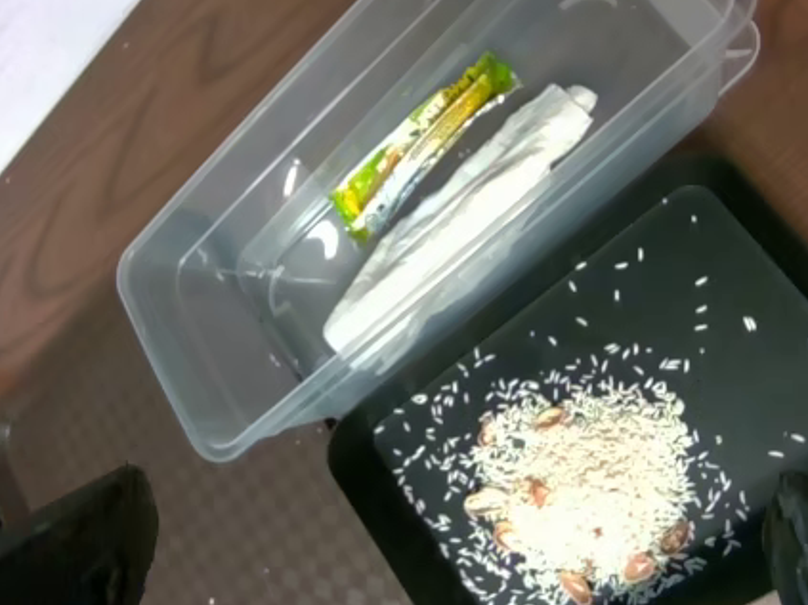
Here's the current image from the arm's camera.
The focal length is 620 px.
Prompt: lateral offset of the black tray at pixel (778,378) from the gripper fingers? Answer in metres. Positive means right.
Response: 0.161

Prompt: Please report the distance between the lens and the black tray at pixel (778,378). Answer in metres.
Response: 0.308

